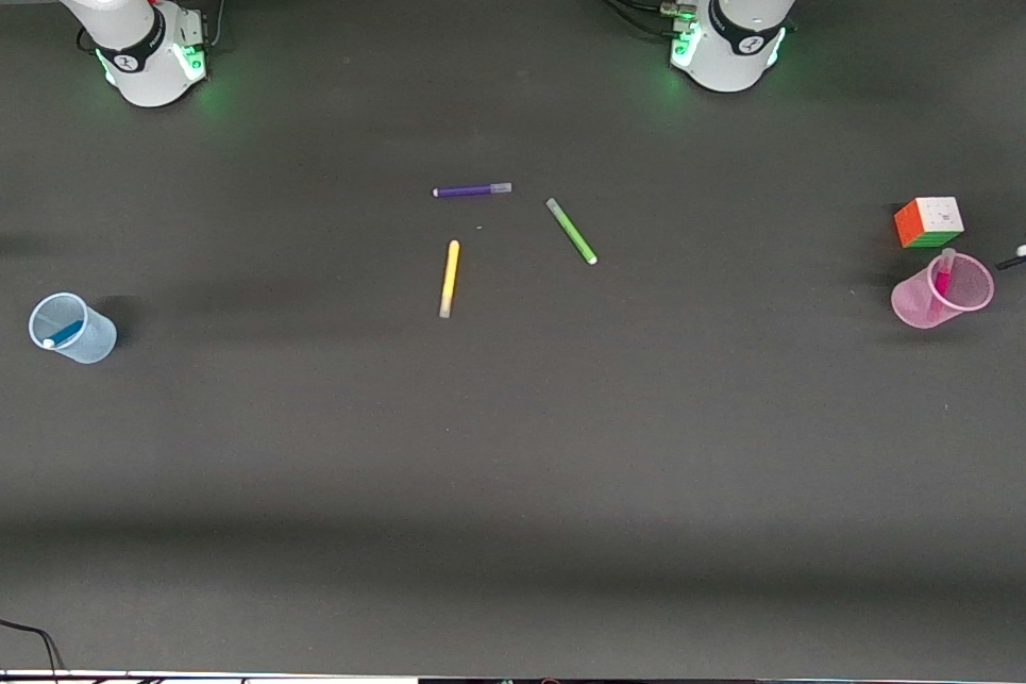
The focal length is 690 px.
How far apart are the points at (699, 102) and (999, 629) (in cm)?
88.1
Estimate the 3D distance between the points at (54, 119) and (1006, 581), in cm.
165.1
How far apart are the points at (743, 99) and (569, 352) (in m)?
0.567
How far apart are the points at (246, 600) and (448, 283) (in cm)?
55.1
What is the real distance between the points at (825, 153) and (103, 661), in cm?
136.3
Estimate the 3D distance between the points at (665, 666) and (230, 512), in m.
0.635
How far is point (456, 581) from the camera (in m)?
0.969
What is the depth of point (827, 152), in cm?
117.4
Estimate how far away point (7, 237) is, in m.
1.185
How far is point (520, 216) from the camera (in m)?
1.159
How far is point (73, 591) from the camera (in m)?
0.980
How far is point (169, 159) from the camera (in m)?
1.225
